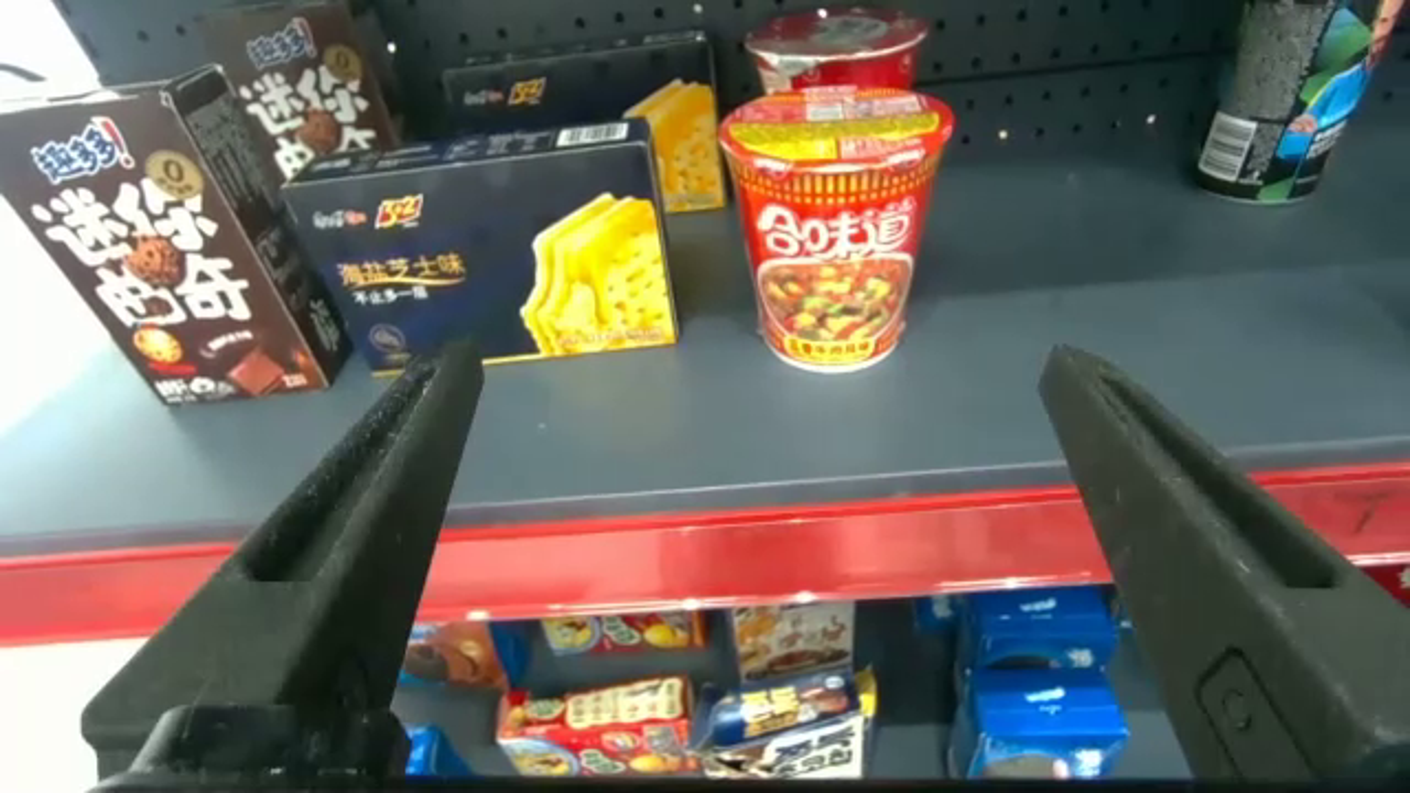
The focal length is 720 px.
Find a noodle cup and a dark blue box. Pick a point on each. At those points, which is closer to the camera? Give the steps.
Noodle cup: at (833, 232), depth ≈ 27.6 cm
Dark blue box: at (496, 265), depth ≈ 32.0 cm
Depths: 27.6 < 32.0
Closer to the camera: noodle cup
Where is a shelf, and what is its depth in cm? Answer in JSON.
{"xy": [662, 441], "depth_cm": 30.1}
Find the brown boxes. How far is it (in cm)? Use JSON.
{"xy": [148, 243], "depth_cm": 30.3}
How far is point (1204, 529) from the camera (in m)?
0.083
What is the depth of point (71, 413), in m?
0.357
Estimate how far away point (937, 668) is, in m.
0.610
